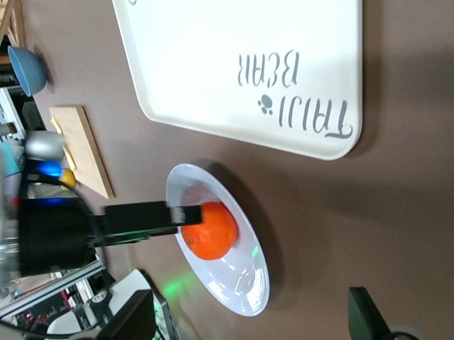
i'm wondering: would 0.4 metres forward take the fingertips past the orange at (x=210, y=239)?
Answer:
yes
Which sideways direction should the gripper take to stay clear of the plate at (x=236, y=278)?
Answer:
right
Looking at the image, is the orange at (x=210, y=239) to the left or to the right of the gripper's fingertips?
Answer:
left
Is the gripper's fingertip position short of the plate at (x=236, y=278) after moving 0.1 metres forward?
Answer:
yes
